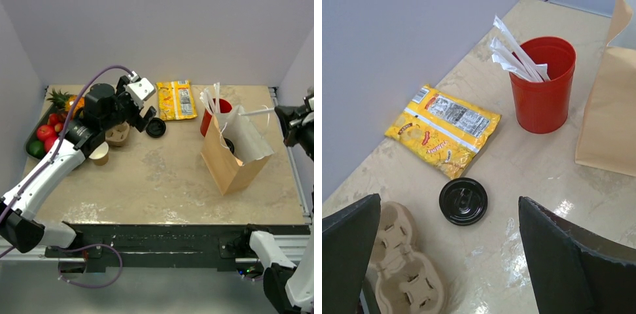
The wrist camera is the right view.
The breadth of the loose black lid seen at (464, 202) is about 8.9 centimeters.
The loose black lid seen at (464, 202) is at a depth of 48.4 centimeters.
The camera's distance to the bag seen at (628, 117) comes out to 32.0 centimeters.
